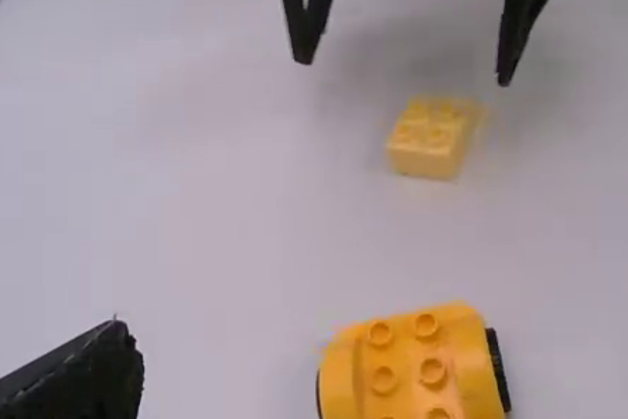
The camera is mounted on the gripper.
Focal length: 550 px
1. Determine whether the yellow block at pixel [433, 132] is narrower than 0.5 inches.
No
